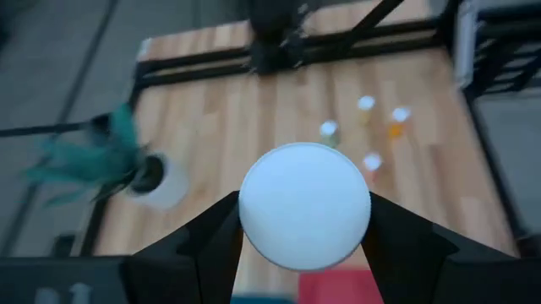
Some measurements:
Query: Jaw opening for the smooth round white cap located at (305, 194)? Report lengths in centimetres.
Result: around 4.3 cm
